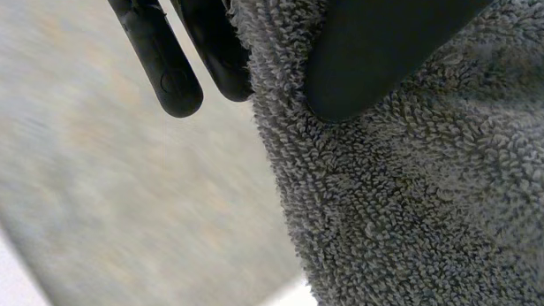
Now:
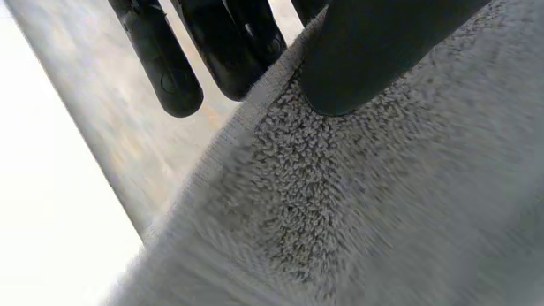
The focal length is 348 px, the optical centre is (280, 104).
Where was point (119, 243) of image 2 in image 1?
out of view
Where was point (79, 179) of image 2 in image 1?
out of view
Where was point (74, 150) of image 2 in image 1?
out of view
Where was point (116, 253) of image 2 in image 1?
out of view
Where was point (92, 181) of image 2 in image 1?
out of view
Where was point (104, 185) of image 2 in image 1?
out of view
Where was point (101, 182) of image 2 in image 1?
out of view
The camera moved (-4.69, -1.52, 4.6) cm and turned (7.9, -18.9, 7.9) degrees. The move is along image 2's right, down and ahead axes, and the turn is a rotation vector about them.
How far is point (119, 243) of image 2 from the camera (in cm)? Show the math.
Same point in image 1: out of view, so can't triangulate
Depth by eye: about 58.1 cm
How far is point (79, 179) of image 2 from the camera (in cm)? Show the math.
Same point in image 1: out of view, so can't triangulate
Depth by eye: about 61.7 cm
